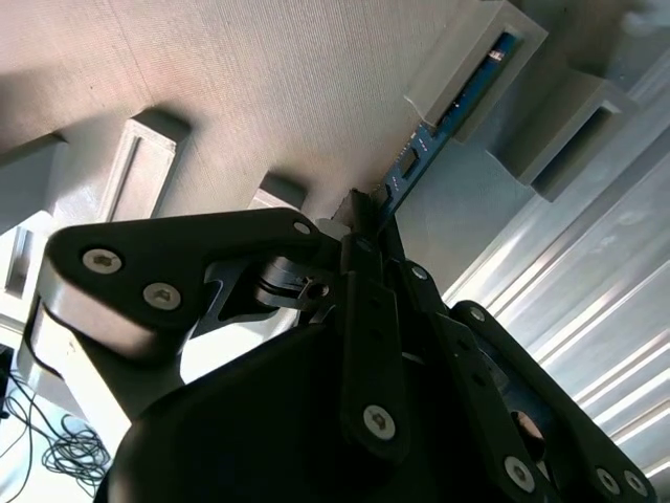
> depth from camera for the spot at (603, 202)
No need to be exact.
About 16 cm.
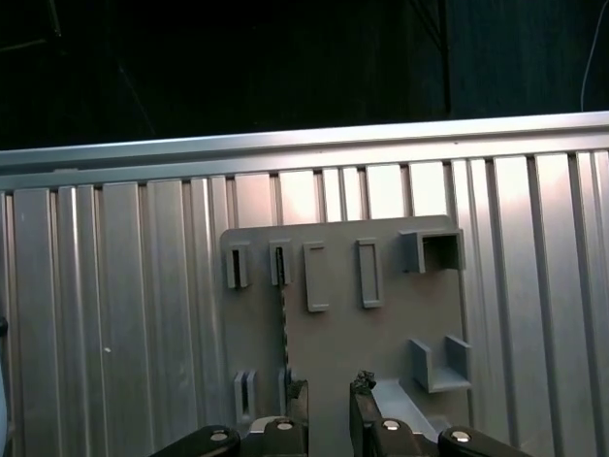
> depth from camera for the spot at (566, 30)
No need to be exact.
About 123 cm.
